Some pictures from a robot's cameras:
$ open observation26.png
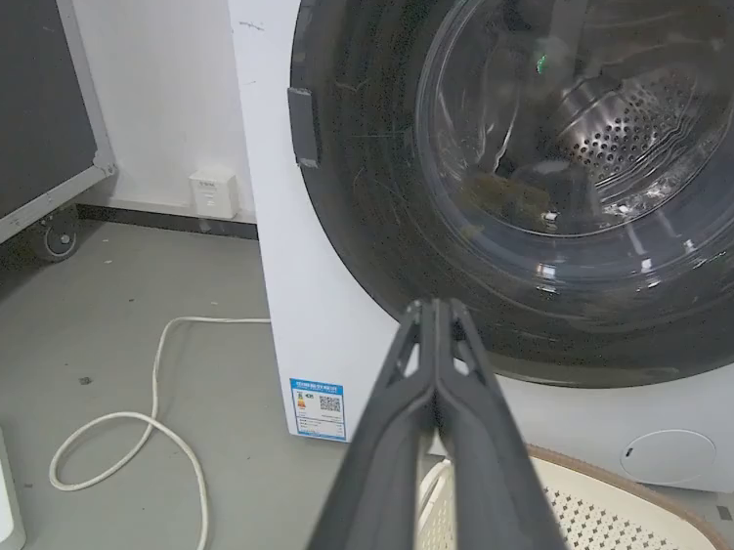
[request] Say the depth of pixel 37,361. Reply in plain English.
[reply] Pixel 37,361 lies at roughly 88.3 cm from the camera.
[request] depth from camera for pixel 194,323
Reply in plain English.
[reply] Along the camera's viewing axis, pixel 194,323 is 95.5 cm out.
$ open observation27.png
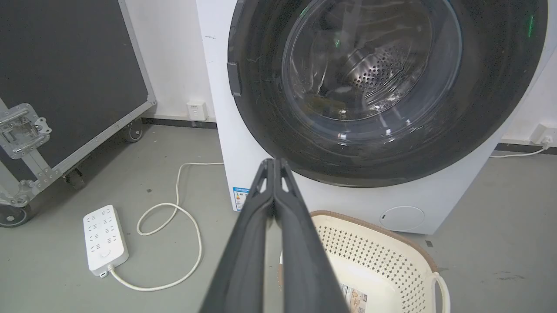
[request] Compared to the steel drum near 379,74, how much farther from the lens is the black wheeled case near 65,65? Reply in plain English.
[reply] In this image, the black wheeled case near 65,65 is behind the steel drum near 379,74 by roughly 26.4 cm.
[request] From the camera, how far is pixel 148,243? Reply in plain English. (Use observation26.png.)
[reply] The camera sees pixel 148,243 at a depth of 121.9 cm.
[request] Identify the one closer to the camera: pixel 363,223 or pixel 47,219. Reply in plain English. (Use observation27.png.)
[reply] The nearer to the camera, of pixel 363,223 and pixel 47,219, is pixel 363,223.
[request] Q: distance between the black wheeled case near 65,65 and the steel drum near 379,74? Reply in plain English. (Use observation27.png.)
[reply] The steel drum near 379,74 lies at a distance from the black wheeled case near 65,65 of about 95.9 cm.
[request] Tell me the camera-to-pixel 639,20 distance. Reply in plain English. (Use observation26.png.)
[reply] The depth of pixel 639,20 is 34.0 cm.
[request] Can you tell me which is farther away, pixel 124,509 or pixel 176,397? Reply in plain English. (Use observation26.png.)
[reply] Between pixel 124,509 and pixel 176,397, the one lying at greater depth is pixel 176,397.
